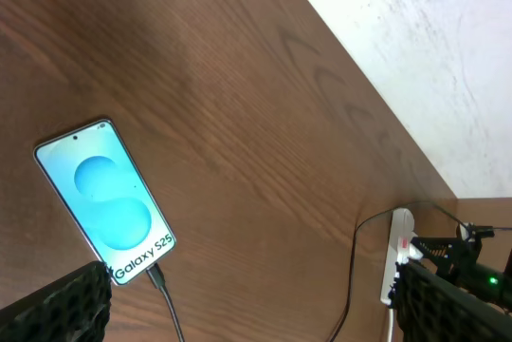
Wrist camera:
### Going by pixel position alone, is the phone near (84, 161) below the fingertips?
No

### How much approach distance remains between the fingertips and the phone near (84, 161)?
174 mm

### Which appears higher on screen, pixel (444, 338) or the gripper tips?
The gripper tips

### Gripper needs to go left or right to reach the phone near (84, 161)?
Left

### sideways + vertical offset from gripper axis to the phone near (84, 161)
145 mm left; 38 mm down

